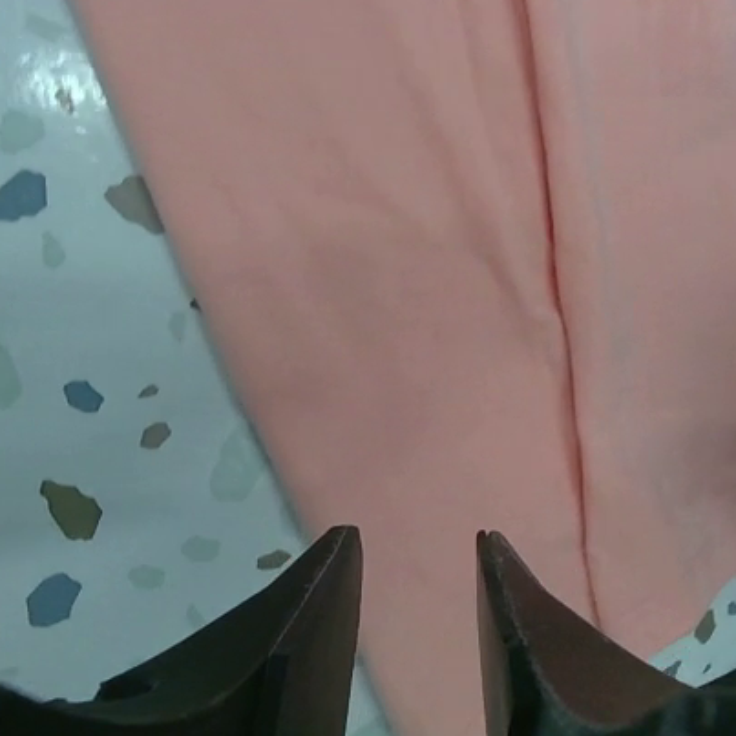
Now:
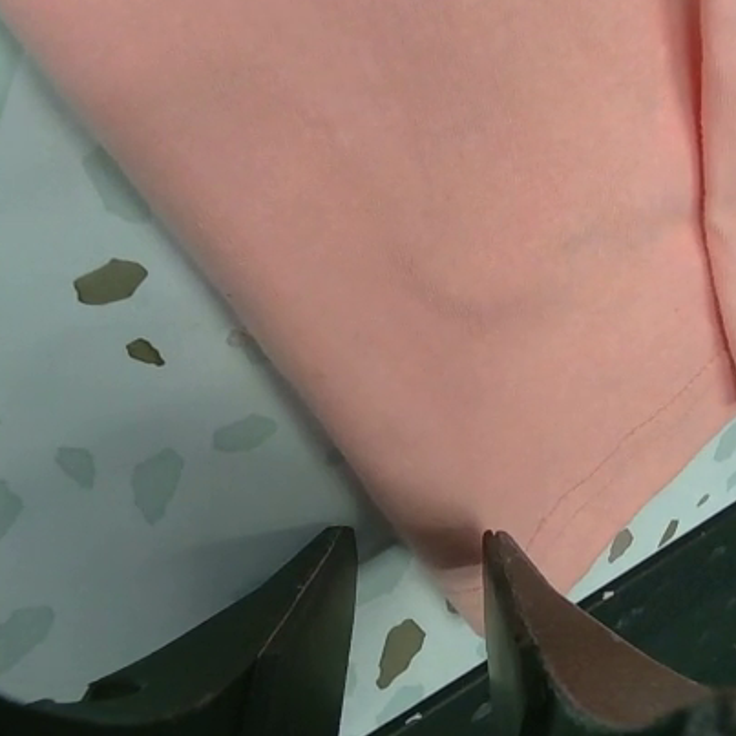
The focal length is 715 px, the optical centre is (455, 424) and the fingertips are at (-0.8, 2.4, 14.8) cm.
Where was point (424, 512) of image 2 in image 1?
[395, 710]
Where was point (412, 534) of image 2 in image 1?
[392, 717]
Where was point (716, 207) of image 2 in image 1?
[591, 544]
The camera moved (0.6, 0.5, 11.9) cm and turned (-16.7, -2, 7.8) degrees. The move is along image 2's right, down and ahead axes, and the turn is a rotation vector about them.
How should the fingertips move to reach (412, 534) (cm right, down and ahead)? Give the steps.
In image 1: (392, 717)
Lens distortion: small, but the parallax is too slight for a reliable depth
Depth by eye ≈ 15.1 cm
Right of the camera = (x − centre x) × depth / focal length = (412 − 455) × 15.1 / 715 = -0.9 cm
Down from the camera = (y − centre y) × depth / focal length = (534 − 424) × 15.1 / 715 = 2.3 cm
Offset = (right, down, depth) − fingertips = (-0.9, 2.3, 15.1) − (-0.8, 2.4, 14.8) = (-0.1, -0.1, 0.3) cm
Between the fingers? yes
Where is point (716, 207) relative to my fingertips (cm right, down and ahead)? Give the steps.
In image 1: (591, 544)
Lens distortion: small
Corrected for the turn = (591, 544) rotated by (16.7, 2, -7.8) degrees = (618, 313)
Disparity in y = 313 − 207 = 106 px
Pixels from centre = 313 − 424 = -111 px
Depth = (focal length × move down − pixels from centre × move ahead) / disparity = (715 × 0.5 − (-111) × 11.9) / 106 = (357.5 − (-1320.9)) / 106 = 1678.4 / 106 = 15.8 cm
Right of the camera = (x − centre x) × depth / focal length = (716 − 455) × 15.8 / 715 = 5.8 cm
Down from the camera = (y − centre y) × depth / focal length = (207 − 424) × 15.8 / 715 = -4.8 cm
Offset = (right, down, depth) − fingertips = (5.8, -4.8, 15.8) − (-0.8, 2.4, 14.8) = (6.6, -7.2, 1.0) cm
Between the fingers? no
